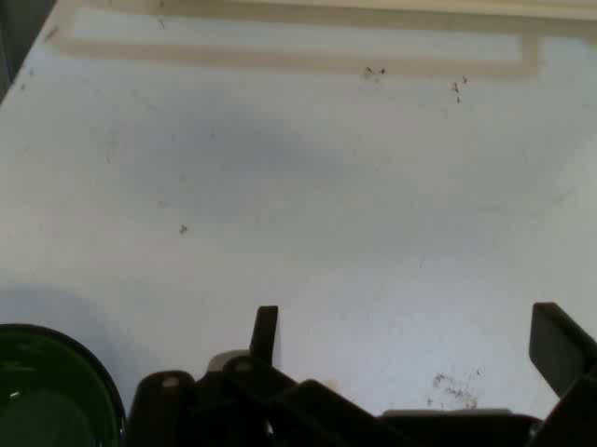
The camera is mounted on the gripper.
The estimated distance from the surface at (x=103, y=42) to the surface at (x=105, y=88) is 5 cm.
The estimated distance from the surface at (x=221, y=115) to the surface at (x=321, y=142) is 9 cm.
The estimated distance from the surface at (x=396, y=257) to the surface at (x=315, y=129) is 12 cm.
The scene depth at the surface at (x=396, y=257) is 42 cm.
The surface at (x=118, y=207) lies at roughly 44 cm from the camera.
